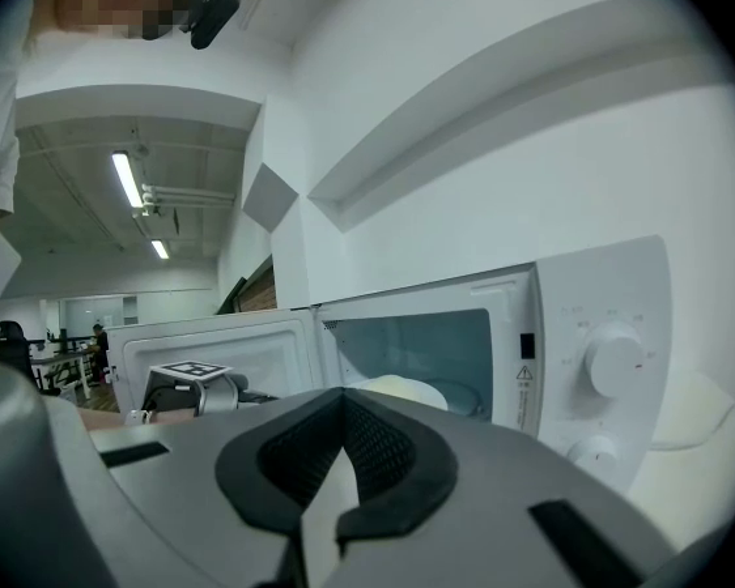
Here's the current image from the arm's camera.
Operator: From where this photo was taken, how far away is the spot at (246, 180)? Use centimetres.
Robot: Approx. 84.6 cm
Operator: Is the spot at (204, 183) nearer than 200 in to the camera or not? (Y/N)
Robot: Y
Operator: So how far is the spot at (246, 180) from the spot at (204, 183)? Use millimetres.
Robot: Approx. 2598 mm
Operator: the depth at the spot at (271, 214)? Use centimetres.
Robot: Approx. 89.8 cm
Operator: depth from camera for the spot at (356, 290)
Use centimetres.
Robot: Approx. 81.3 cm
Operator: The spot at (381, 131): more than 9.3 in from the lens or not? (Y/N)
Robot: Y
